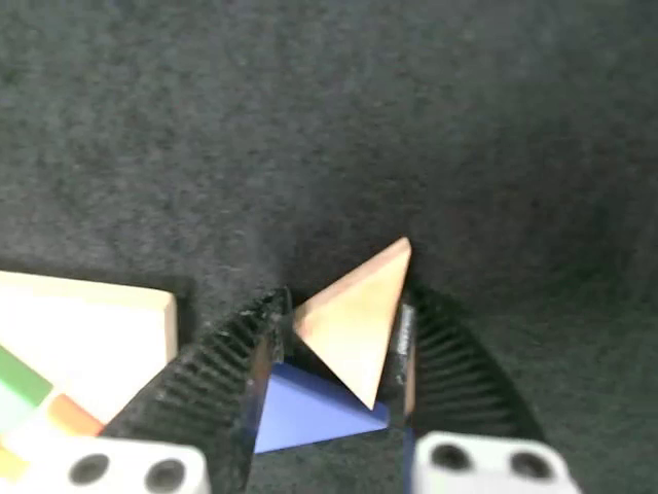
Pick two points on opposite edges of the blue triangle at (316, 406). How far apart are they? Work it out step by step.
Real size: about 2.0 cm
Edges: (310, 372), (323, 440)
Size in pixels = sqrt((323 - 310)^2 + (440 - 372)^2) = 69 px
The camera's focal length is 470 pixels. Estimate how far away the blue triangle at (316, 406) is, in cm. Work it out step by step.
Depth = focal length * real size / size in pixels = 470 * 2.0 / 69 = 13.6 cm
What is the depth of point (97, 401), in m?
0.135
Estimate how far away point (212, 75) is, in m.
0.094
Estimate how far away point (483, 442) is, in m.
0.079
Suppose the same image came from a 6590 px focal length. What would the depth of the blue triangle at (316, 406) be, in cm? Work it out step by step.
Depth = focal length * real size / size in pixels = 6590 * 2.0 / 69 = 191.0 cm
